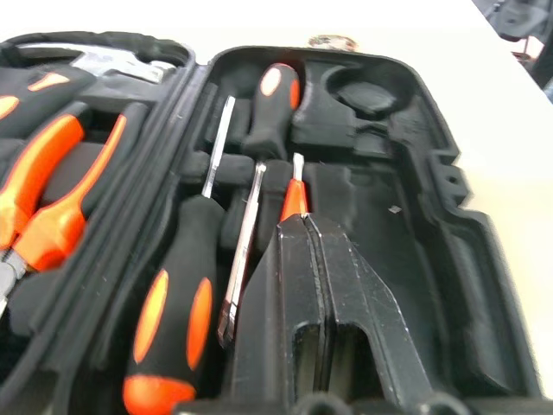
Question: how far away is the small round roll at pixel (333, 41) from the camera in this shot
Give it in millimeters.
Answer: That's 285 millimeters.

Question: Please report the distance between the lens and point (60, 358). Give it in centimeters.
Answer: I'd say 10.1 centimeters.

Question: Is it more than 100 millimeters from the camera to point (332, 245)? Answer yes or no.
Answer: no

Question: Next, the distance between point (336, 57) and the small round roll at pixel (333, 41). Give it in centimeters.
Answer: Roughly 6.8 centimeters in a straight line.

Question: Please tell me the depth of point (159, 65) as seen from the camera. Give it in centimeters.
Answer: It's about 22.7 centimeters away.

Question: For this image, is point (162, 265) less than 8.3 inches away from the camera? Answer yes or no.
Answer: yes

